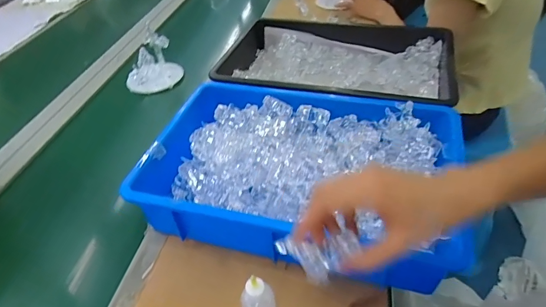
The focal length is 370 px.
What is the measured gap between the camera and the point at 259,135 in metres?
0.540

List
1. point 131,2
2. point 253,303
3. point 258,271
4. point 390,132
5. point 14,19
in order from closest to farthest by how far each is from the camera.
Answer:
point 253,303
point 258,271
point 390,132
point 14,19
point 131,2

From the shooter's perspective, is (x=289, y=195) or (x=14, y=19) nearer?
(x=289, y=195)

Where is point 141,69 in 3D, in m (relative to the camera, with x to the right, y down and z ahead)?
(-0.305, -0.193, 0.852)

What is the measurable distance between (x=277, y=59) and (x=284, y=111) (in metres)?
0.277

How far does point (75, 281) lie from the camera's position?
865 millimetres

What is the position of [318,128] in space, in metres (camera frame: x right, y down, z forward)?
(0.070, -0.038, 0.572)

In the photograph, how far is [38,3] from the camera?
4.513 feet

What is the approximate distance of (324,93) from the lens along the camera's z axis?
594 mm

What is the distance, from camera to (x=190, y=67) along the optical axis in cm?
192.9

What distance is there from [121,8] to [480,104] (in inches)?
61.69

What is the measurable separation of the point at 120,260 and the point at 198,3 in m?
1.258

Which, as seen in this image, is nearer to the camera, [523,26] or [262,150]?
[262,150]

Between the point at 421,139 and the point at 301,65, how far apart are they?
0.376 meters

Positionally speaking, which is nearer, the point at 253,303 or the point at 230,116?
the point at 253,303

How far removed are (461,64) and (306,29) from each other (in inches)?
14.67

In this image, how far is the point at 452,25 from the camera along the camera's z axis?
77.8 cm

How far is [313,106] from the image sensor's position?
0.575 metres

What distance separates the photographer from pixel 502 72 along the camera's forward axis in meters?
0.848

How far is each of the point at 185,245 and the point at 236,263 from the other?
7.6 centimetres

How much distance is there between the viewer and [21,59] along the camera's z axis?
108.0 centimetres

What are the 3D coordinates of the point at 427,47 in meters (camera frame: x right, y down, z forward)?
(0.307, -0.210, 0.744)

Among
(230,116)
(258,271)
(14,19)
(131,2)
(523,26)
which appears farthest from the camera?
(131,2)
